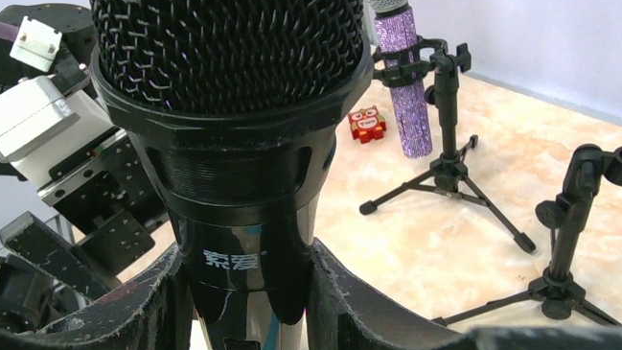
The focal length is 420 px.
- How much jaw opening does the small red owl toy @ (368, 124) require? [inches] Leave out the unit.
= 2.1
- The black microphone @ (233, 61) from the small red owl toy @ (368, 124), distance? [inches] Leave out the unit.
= 24.6
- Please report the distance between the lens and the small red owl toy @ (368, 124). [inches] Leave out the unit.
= 26.0
